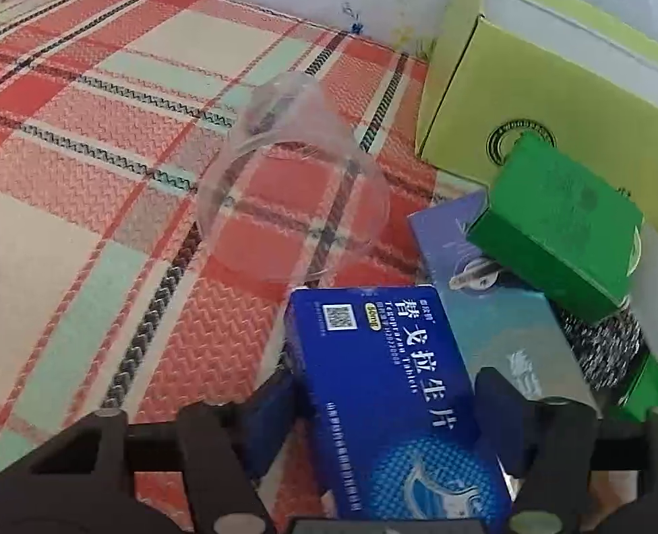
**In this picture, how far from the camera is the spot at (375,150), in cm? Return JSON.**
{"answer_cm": 25.7}

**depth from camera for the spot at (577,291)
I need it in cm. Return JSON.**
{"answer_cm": 16.0}

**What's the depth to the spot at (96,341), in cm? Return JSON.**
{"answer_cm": 15.9}

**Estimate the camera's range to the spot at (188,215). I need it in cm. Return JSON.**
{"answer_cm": 20.3}

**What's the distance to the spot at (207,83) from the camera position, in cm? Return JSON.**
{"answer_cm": 26.3}

